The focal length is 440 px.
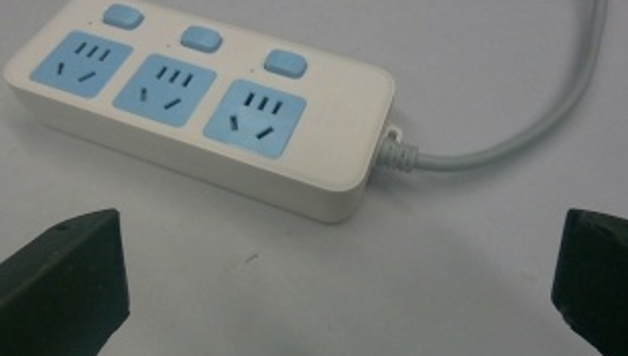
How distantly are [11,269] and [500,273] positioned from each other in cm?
17.1

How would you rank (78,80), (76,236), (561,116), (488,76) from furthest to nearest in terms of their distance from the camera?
1. (488,76)
2. (561,116)
3. (78,80)
4. (76,236)

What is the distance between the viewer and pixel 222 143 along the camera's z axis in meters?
0.174

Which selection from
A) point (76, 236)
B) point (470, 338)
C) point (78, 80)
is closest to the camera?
point (76, 236)

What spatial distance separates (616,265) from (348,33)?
20.5 centimetres

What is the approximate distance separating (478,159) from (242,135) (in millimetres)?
102

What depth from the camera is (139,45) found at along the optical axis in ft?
0.658

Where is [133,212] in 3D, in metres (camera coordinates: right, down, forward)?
(-0.078, 0.015, 0.188)

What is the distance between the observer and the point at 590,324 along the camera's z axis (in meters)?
0.083

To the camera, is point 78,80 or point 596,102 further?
point 596,102

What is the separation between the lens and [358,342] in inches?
6.45

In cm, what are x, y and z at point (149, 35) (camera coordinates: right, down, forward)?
(-7.6, -6.6, 20.5)

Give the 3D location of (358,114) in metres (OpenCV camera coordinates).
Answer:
(0.018, -0.026, 0.185)

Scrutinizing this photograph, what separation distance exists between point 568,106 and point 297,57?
0.134 meters

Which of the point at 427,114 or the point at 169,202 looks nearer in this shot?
the point at 169,202

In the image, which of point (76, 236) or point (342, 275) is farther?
point (342, 275)

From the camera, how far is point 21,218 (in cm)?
18.3

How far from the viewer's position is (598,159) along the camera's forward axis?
215mm

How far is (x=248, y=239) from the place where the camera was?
184 millimetres

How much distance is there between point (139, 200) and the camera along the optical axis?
0.191 m

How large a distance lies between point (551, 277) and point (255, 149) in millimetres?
131

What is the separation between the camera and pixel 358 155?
0.175 metres

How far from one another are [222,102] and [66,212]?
0.271ft
